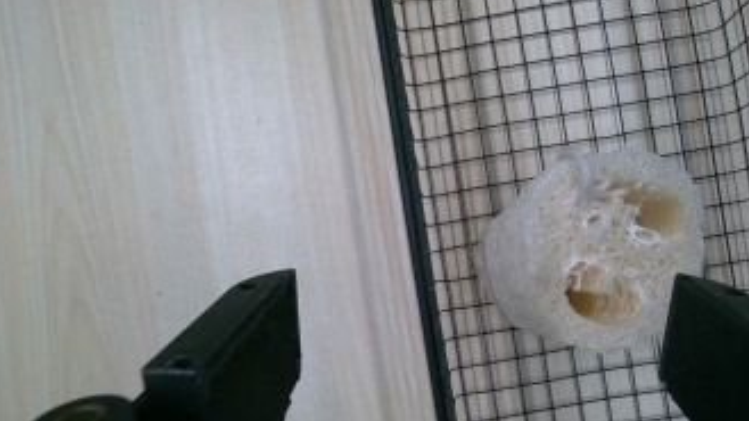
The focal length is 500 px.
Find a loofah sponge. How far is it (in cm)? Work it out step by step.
Location: (595, 237)
Opposite edges: (593, 153), (593, 349)
Size in pixels = 349 - 153 = 196 px
True size ≈ 5.7 cm
Distance from the camera = focal length × true size / size in pixels = 500 × 5.7 / 196 = 14.5 cm
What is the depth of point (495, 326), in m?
0.228
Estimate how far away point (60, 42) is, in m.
0.237
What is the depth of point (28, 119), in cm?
23.7
